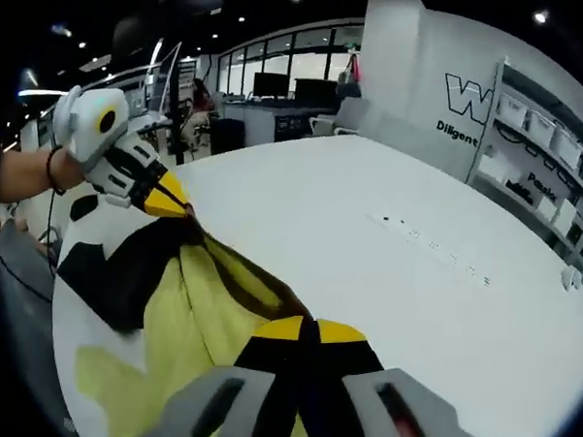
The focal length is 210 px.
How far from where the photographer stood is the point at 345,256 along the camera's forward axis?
10.45 inches

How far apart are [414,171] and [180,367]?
2.533ft

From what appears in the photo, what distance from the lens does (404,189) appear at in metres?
0.462

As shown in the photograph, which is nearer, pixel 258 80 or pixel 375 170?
pixel 375 170

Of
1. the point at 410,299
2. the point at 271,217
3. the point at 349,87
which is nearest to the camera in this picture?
the point at 410,299

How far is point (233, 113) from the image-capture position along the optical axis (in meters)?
2.310

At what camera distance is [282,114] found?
1918 mm

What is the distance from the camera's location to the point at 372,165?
58.5 cm

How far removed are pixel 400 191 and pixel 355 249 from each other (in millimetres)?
269

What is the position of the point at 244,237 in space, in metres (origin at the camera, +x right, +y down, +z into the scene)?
(-0.066, 0.027, 0.284)

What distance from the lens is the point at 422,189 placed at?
0.481 metres

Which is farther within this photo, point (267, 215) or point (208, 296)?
point (267, 215)

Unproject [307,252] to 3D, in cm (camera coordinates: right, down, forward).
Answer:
(2.0, 4.5, 26.8)

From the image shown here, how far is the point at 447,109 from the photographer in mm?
1555

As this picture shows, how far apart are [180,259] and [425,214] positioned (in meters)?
0.450

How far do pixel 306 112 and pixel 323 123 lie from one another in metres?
0.230

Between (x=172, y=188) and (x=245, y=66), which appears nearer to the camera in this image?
(x=172, y=188)

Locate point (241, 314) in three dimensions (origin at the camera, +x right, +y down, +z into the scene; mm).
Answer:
(-47, 87, 170)

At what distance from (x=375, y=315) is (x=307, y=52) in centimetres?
438.2

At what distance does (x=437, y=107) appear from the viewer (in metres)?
1.640

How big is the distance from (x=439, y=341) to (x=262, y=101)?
2889mm

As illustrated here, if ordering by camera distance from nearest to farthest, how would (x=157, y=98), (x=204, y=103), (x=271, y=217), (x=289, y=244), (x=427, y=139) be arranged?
(x=289, y=244) → (x=271, y=217) → (x=157, y=98) → (x=427, y=139) → (x=204, y=103)

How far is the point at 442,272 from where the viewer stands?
0.783 ft
